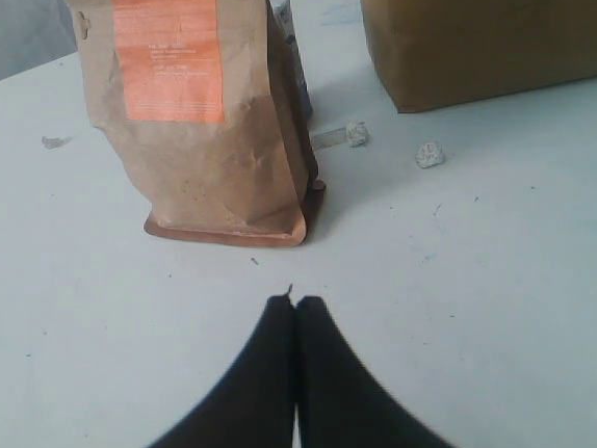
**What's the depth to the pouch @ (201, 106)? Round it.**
25 centimetres.

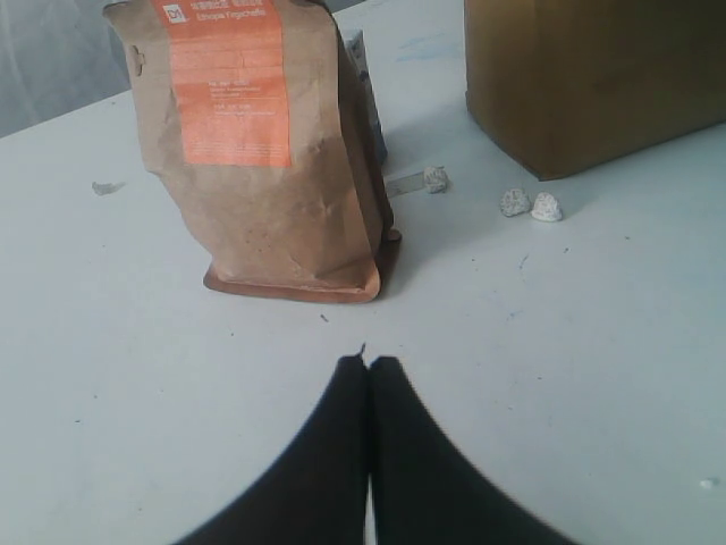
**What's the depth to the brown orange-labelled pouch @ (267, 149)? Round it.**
25 centimetres.

